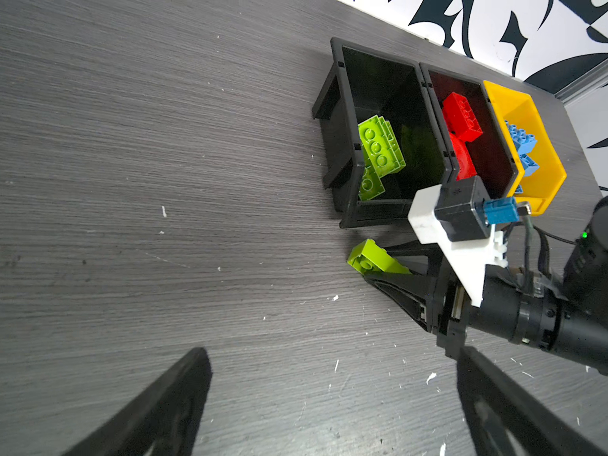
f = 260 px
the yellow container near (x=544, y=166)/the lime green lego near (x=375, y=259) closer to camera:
lime green lego
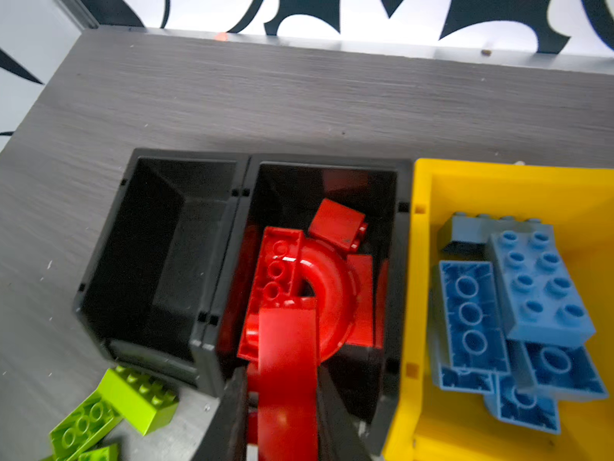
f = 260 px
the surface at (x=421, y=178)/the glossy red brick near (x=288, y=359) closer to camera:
glossy red brick near (x=288, y=359)
